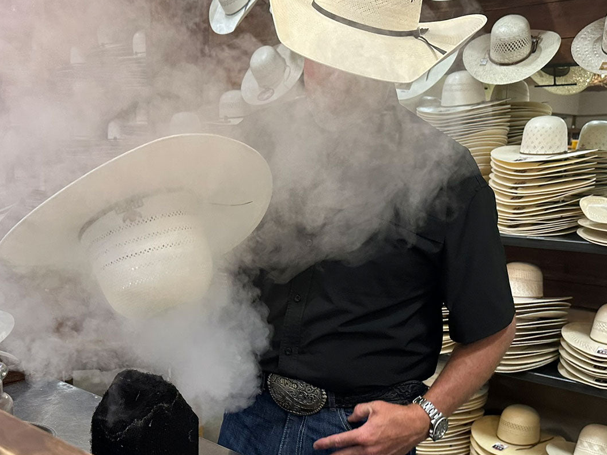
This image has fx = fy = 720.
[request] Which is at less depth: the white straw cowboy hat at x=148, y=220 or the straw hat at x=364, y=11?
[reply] the white straw cowboy hat
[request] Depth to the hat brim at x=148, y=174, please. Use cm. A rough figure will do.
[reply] 84 cm
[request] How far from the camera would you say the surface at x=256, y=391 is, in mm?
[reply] 1435 mm
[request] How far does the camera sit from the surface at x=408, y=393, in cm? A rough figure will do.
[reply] 139 cm
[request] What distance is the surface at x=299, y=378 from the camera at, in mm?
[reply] 1373 mm
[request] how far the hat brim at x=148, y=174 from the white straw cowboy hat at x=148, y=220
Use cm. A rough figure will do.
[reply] 6 cm
